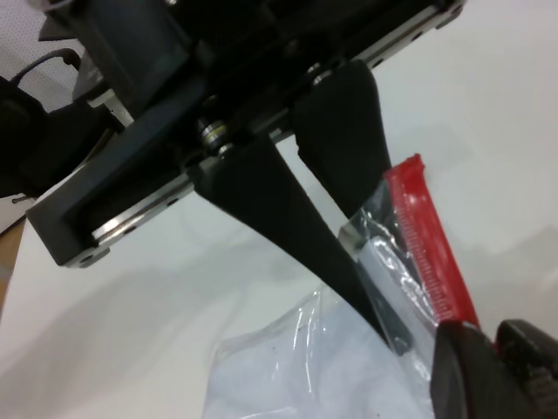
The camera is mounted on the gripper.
distance between the surface at (466,202) and the surface at (464,101)	9.8 centimeters
distance between the surface at (130,389) and the surface at (274,394)	12.2 centimeters
distance between the surface at (92,359) and the surface at (482,393)	37.5 centimeters
lens-to-surface at (464,101) distance	37.8 centimeters
camera-nearest of the surface at (274,394) and the surface at (130,389)	the surface at (274,394)
the surface at (466,202) range from camera	31.5 centimeters
